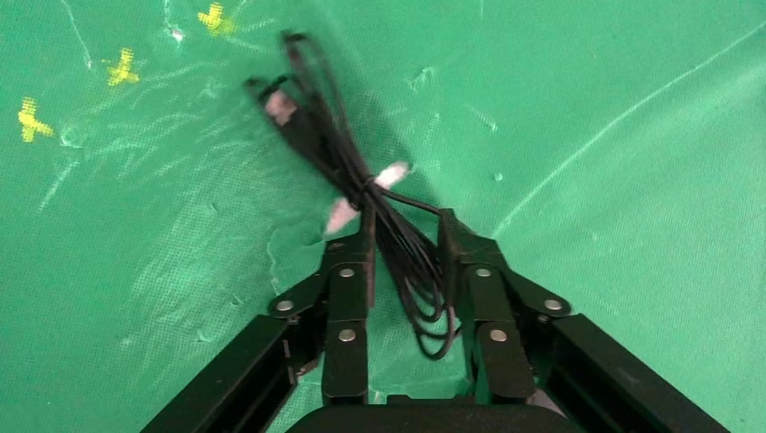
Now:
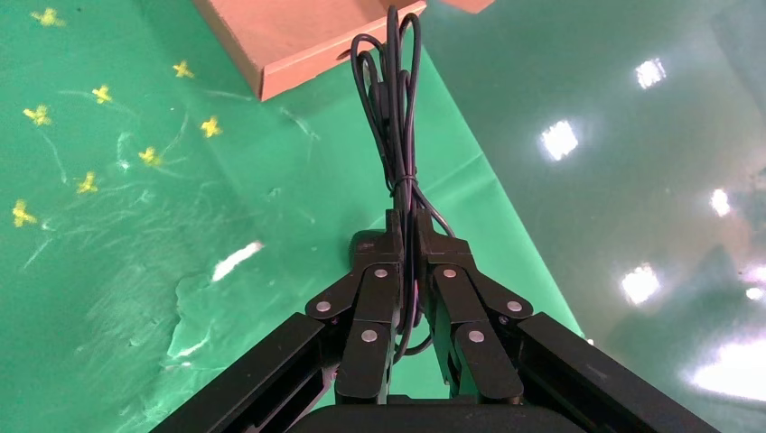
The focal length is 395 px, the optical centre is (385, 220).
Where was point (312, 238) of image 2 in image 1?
[494, 158]
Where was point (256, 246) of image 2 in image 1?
[398, 172]
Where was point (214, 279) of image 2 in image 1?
[328, 229]
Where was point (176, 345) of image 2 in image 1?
hidden
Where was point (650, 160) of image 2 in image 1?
out of view
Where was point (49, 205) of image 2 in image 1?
[69, 106]
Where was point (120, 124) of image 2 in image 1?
out of view
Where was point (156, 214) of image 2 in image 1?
[231, 117]
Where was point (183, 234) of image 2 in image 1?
[275, 153]
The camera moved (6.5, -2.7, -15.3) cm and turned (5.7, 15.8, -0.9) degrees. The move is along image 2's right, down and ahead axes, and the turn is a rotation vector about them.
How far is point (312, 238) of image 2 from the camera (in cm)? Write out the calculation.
In image 1: (494, 158)
Lens distortion: small
Corrected for the turn = (494, 158) rotated by (-5.7, -15.8, 0.9) degrees = (382, 200)
Parallax in x = 382 − 312 = 70 px
Pixels from centre = 382 − 385 = -3 px
Depth = (focal length × move right − pixels from centre × move ahead) ÷ parallax = (395 × 6.5 − (-3) × (-15.3)) ÷ 70 = (2567.5 − 45.9) ÷ 70 = 2521.6 ÷ 70 = 36.0 cm
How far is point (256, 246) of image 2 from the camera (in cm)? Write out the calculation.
In image 1: (398, 172)
Lens distortion: small
Corrected for the turn = (398, 172) rotated by (-5.7, -15.8, 0.9) degrees = (288, 210)
Parallax in y = 210 − 246 = -36 px
Pixels from centre = 210 − 220 = -10 px
Depth = (focal length × move down − pixels from centre × move ahead) ÷ parallax = (395 × (-2.7) − (-10) × (-15.3)) ÷ (-36) = (-1066.5 − 153) ÷ (-36) = -1219.5 ÷ (-36) = 33.9 cm
